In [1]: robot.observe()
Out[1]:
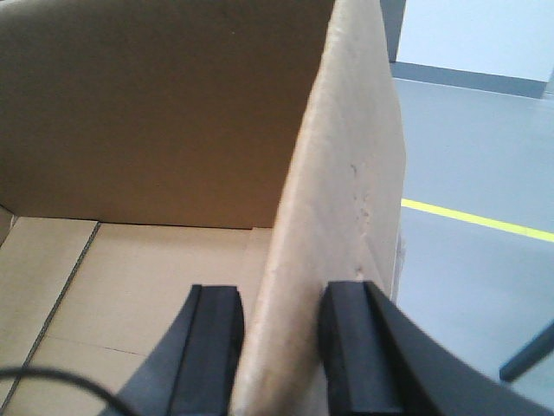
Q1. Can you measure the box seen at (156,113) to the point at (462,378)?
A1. 23.5 centimeters

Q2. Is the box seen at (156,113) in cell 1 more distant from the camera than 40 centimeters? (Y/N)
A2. N

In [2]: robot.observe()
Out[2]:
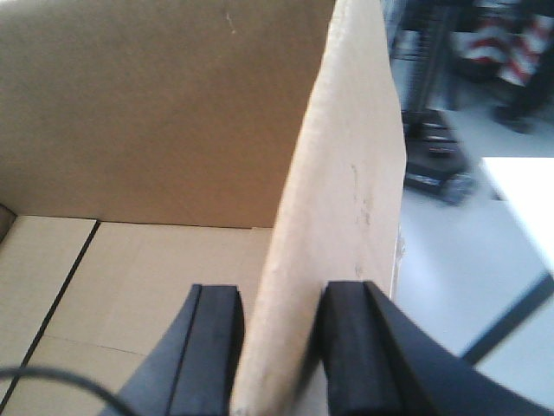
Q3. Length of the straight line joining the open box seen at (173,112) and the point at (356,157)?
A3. 15.2 centimeters

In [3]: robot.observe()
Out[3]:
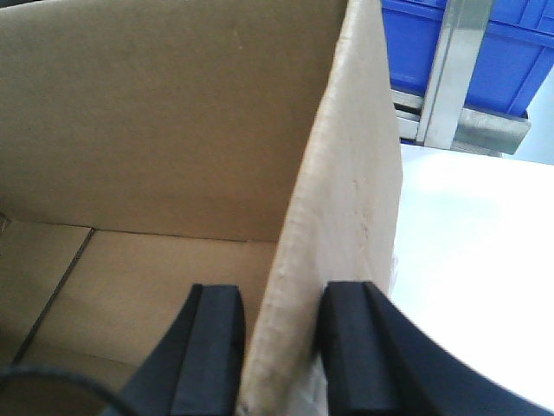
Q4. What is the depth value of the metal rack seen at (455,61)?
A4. 69.9 centimeters

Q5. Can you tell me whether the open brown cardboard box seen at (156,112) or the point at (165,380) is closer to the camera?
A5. the point at (165,380)

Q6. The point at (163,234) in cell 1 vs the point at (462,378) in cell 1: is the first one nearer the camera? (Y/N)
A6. N

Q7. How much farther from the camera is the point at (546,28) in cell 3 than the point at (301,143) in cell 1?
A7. 56.0 centimeters

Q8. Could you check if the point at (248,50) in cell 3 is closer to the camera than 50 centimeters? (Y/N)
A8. Y

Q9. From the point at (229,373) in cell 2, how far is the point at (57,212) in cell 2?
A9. 39.7 centimeters

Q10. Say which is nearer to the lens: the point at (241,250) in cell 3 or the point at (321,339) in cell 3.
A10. the point at (321,339) in cell 3

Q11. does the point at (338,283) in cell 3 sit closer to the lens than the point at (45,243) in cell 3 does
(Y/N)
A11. Y

